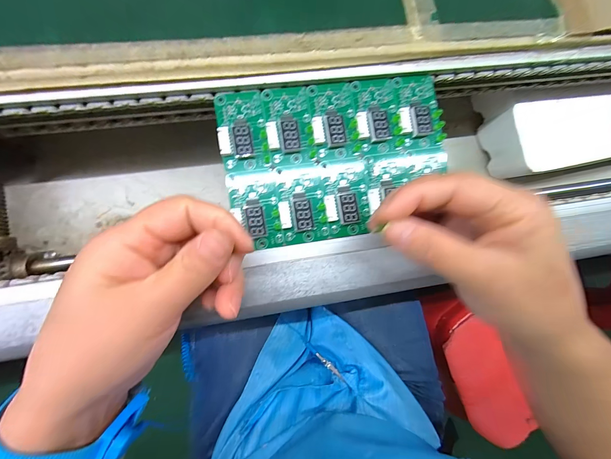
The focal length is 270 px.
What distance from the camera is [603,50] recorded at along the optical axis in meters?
0.249

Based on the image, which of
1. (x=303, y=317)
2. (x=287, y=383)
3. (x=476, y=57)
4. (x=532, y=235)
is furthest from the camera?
(x=303, y=317)

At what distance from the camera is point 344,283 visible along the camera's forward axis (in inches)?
8.08

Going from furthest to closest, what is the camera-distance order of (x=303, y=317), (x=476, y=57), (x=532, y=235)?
1. (x=303, y=317)
2. (x=476, y=57)
3. (x=532, y=235)

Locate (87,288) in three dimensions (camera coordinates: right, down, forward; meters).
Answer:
(-0.097, 0.026, 0.121)

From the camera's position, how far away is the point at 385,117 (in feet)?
0.721

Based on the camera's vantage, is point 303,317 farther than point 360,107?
Yes

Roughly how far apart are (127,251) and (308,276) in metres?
0.116

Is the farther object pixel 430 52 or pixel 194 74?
pixel 430 52

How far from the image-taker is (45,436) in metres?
0.125

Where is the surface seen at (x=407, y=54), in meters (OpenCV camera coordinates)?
(0.083, -0.142, 0.222)

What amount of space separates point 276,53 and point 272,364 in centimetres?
34.1

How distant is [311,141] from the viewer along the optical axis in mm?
218

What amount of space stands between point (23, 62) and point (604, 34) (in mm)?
463

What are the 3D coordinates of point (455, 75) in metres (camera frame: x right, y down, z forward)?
(0.133, -0.136, 0.241)

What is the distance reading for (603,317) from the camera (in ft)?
2.812

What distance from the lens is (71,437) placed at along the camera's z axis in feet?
0.433

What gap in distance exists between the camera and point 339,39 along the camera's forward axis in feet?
0.699

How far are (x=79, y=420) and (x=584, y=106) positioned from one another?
35.53 inches

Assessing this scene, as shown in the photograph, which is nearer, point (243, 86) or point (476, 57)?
point (243, 86)

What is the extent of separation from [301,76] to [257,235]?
0.429 feet

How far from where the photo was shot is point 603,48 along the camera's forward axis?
0.248 meters

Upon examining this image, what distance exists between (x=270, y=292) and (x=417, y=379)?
0.284 metres
